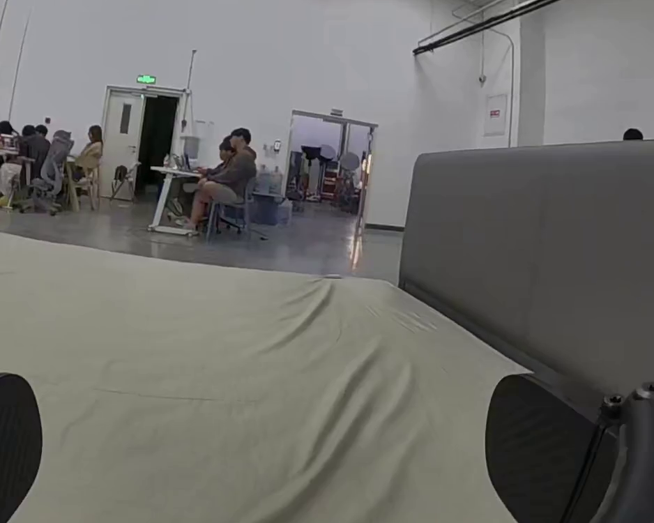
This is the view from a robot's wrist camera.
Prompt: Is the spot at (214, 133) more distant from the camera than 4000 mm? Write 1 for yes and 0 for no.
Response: 1

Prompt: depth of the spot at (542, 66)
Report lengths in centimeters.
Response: about 684.8 cm

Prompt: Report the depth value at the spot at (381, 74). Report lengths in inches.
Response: about 286.3 in

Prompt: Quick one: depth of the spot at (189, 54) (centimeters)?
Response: about 617.4 cm

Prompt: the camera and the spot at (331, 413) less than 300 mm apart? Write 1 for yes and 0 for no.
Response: 0

